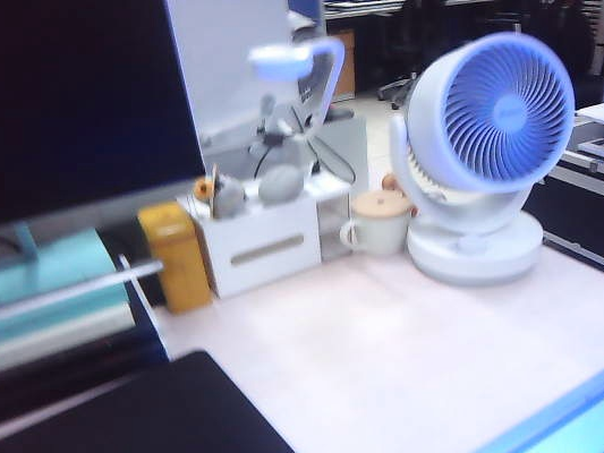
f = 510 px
If this image were displayed normally, would the fan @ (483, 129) show up on the left or right half?

right

If the photo were flipped vertically, which side would the fan be on, left or right?

right

